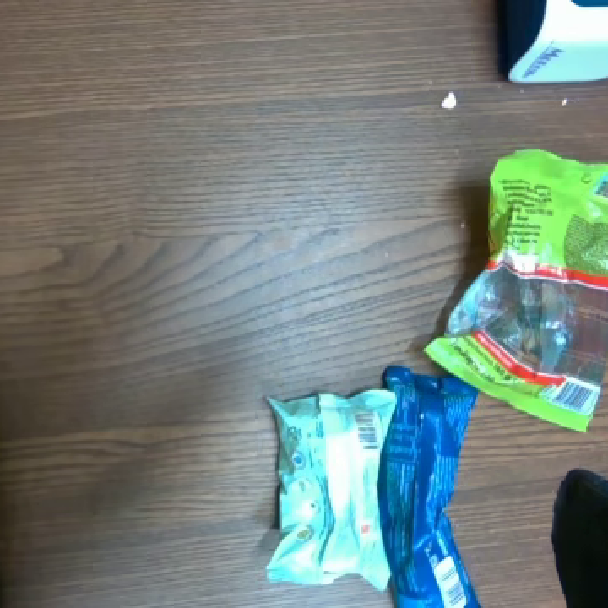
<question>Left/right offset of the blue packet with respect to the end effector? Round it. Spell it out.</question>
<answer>Right eleven centimetres.</answer>
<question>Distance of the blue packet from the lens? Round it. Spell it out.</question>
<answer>Thirty-six centimetres.</answer>
